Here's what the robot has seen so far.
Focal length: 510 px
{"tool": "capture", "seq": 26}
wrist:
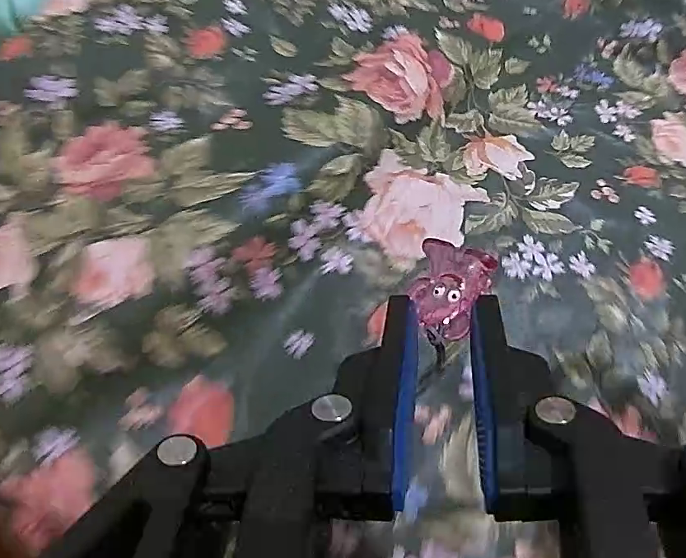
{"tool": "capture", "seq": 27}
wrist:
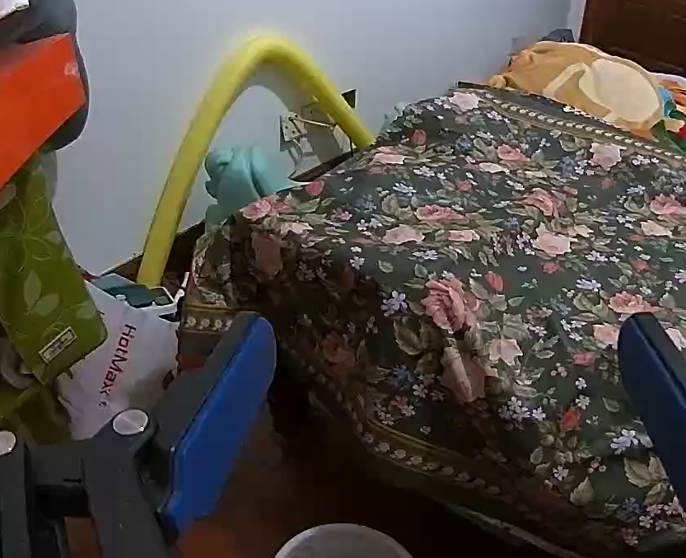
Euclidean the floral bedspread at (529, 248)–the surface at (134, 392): 0.764 meters
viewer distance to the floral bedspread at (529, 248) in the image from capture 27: 0.589 meters
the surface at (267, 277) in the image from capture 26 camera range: 0.205 meters
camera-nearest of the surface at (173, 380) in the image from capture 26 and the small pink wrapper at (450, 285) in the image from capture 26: The small pink wrapper at (450, 285) in the image from capture 26
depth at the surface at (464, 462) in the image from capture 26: 0.187 meters
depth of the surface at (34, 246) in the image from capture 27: 0.524 meters
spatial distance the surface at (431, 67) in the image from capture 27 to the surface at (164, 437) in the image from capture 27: 1.919 meters
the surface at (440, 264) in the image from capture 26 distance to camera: 0.136 meters
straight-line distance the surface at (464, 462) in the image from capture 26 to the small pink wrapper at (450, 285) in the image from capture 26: 0.093 meters
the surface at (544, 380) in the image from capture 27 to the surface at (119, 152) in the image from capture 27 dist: 0.980 meters
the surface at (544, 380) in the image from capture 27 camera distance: 0.453 meters
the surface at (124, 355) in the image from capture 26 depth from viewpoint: 0.177 meters
